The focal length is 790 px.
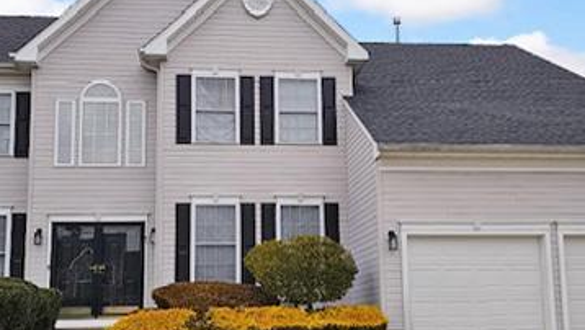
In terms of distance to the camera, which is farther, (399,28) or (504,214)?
(399,28)

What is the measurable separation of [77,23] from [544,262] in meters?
10.4

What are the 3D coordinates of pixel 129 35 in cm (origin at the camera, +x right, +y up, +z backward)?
(-347, 277, -1691)

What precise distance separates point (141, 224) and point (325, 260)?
468 centimetres

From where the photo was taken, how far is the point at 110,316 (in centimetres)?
1564

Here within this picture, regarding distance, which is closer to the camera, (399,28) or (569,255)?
(569,255)

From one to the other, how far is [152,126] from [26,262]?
3.75m

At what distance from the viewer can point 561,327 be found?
13891mm

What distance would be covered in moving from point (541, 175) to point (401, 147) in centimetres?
269

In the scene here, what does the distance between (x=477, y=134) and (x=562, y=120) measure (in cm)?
233

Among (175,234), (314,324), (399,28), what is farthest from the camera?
(399,28)

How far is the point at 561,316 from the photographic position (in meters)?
13.9

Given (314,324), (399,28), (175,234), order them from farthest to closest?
(399,28) → (175,234) → (314,324)

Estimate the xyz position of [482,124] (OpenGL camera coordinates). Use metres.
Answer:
(3.56, 0.75, -15.00)

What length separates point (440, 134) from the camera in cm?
1428

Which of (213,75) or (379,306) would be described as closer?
(379,306)

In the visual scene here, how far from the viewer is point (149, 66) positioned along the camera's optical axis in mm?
16542

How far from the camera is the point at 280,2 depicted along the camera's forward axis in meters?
16.7

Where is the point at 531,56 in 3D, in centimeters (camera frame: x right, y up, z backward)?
(603, 274, -2023)

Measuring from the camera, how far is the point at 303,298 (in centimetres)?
1342

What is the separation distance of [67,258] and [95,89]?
356 cm

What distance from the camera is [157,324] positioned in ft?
39.6

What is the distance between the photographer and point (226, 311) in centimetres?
1269
